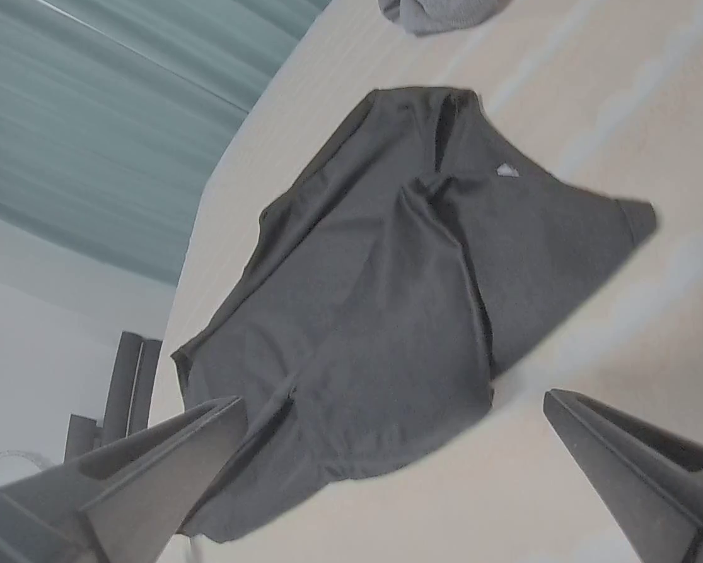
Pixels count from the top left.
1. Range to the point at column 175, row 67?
Somewhere near 48.5 inches.
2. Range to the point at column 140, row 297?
Somewhere near 91.4 inches.
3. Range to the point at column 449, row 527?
Somewhere near 5.4 inches.
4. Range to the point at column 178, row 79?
Somewhere near 50.3 inches.
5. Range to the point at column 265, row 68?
Somewhere near 51.4 inches.
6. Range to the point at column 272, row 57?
Somewhere near 49.9 inches.
